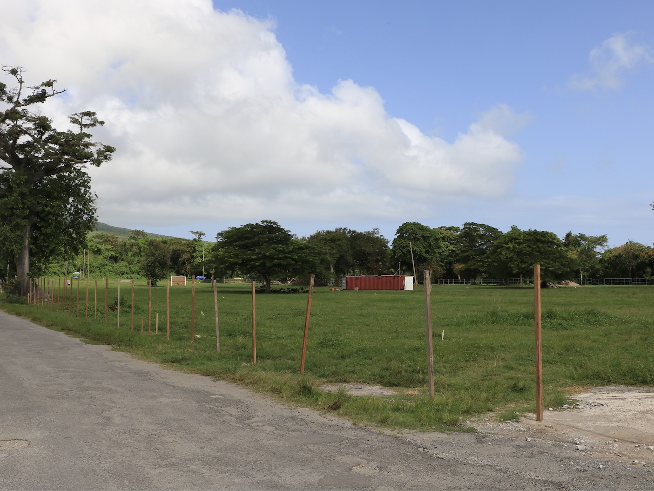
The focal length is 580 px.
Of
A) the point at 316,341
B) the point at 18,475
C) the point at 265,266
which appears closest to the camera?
the point at 18,475

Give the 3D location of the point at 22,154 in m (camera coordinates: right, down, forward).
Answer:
(-22.37, -6.64, 42.31)

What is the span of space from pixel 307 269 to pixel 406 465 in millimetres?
56837

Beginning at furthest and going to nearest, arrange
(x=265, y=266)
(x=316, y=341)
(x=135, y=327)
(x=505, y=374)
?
(x=265, y=266) → (x=135, y=327) → (x=316, y=341) → (x=505, y=374)

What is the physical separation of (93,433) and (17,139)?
40.2m

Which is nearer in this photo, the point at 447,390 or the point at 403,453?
the point at 403,453

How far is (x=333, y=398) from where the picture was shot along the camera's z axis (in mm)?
8742

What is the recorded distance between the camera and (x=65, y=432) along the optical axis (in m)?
6.65

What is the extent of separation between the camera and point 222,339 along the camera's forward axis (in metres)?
17.8

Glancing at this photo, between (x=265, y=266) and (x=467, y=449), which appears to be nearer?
(x=467, y=449)

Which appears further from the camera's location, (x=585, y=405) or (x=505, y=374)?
(x=505, y=374)

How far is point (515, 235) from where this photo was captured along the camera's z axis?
7647 cm

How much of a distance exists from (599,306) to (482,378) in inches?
991

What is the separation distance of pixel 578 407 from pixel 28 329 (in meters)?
19.9

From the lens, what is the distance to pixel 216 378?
11151 millimetres

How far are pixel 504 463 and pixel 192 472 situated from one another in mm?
2991

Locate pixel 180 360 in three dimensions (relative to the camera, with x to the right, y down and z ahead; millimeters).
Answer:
(-3391, 2664, 13371)

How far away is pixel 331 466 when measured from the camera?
18.2ft

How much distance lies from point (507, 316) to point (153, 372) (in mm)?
15338

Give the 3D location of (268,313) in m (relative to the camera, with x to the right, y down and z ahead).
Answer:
(-3.05, 3.55, 29.96)

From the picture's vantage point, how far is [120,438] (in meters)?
6.44

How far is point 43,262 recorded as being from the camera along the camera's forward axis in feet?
153

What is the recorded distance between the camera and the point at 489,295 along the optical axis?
50481 millimetres
